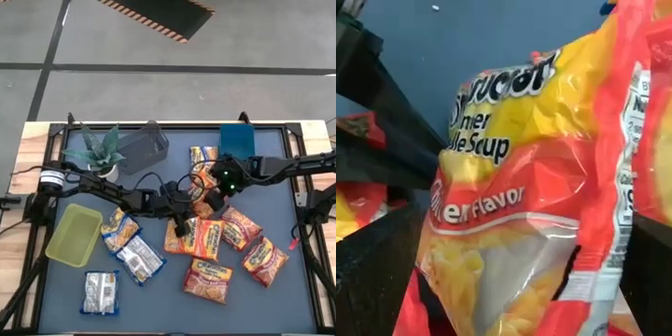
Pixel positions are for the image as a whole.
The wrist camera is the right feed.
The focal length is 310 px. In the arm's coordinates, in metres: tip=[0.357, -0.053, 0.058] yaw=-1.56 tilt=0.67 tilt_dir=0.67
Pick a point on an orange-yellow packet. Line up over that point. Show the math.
Orange-yellow packet: pixel (511, 205)
Where the gripper would land: (517, 219)
Offset right in the picture ≈ 0.002 m
Offset up in the picture ≈ 0.005 m
Picture right, in the arm's axes = (cos(yaw), sin(yaw)) = (cos(-1.56), sin(-1.56)) = (0.011, -1.000)
Picture up, in the arm's axes = (-sin(yaw), cos(yaw)) = (1.000, 0.011)
Move = offset right · picture right + offset up · picture up = 0.002 · (0.011, -1.000) + 0.005 · (1.000, 0.011) = (0.005, -0.002) m
New position = tip + move = (0.357, -0.053) + (0.005, -0.002) = (0.362, -0.055) m
Distance to move = √(0.005² + (-0.002)²) = 0.005 m
Lined up before moving (within 0.02 m)? 0.005 < 0.02, so yes
